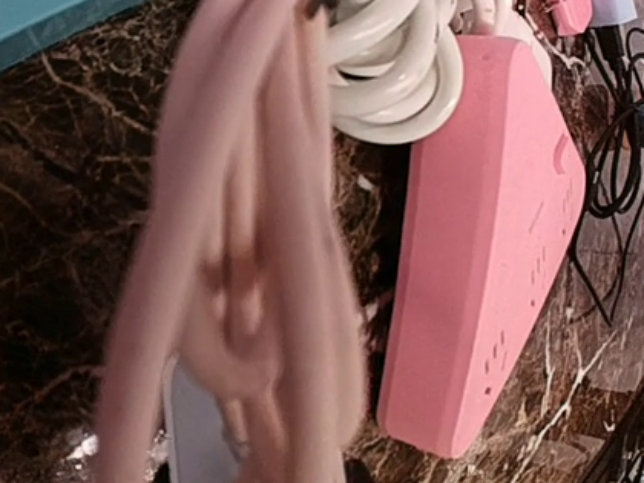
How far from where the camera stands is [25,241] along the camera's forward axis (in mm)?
96

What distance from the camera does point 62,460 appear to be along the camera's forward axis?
0.339 ft

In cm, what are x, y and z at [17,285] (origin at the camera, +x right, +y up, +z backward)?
(-6.2, -1.0, -9.5)

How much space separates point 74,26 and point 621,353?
1.673 feet

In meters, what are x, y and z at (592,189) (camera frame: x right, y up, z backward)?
(0.186, 0.033, -0.329)

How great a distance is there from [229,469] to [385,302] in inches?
4.29

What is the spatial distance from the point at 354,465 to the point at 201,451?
29mm

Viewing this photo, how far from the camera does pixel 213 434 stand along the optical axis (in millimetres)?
76

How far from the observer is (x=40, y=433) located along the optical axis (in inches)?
3.93

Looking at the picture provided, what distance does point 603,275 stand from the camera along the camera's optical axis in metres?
0.368

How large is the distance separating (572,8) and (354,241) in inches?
9.01

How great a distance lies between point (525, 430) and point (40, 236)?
0.907ft

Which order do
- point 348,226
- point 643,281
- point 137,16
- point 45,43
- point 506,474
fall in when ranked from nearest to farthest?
point 45,43
point 137,16
point 348,226
point 506,474
point 643,281

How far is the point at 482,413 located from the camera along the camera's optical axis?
0.563 ft

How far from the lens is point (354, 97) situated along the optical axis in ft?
0.394

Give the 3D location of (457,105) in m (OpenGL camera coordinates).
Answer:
(0.038, 0.037, -0.141)

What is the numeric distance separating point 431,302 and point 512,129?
0.182ft

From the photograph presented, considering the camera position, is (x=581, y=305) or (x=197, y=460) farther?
(x=581, y=305)

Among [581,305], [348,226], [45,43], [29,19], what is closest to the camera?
[29,19]

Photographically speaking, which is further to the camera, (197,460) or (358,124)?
(358,124)

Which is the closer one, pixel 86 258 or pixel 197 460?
pixel 197 460

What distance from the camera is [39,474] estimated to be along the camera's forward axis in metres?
0.099

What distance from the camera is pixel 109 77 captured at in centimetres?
10.6
